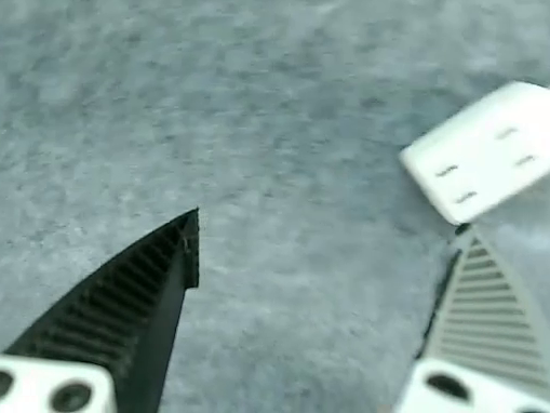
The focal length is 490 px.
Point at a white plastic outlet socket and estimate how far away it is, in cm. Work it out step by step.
Position in the image: (506, 142)
Opposite edges: (471, 105), (524, 188)
Apparent size = sqrt((524 - 471)^2 + (188 - 105)^2) = 98 px
True size: about 3.3 cm
Distance from the camera = focal length * true size / apparent size = 490 * 3.3 / 98 = 16.5 cm
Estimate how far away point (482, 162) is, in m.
0.164
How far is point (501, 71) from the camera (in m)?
0.174
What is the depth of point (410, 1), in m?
0.171
